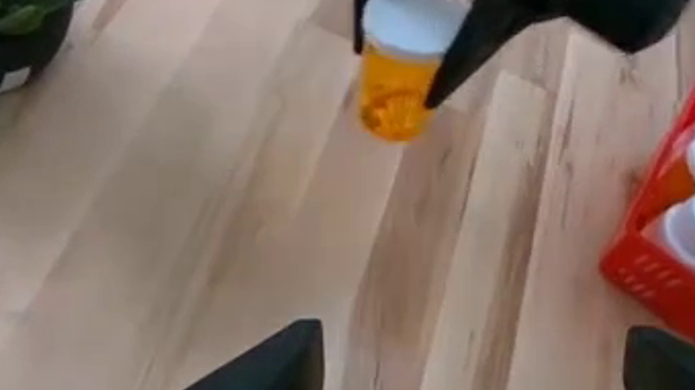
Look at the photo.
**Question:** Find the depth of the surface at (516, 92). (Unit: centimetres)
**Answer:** ~43.5 centimetres.

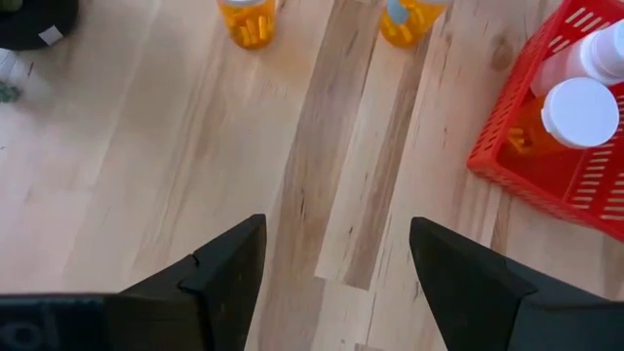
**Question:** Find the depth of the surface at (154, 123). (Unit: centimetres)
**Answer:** ~24.4 centimetres.

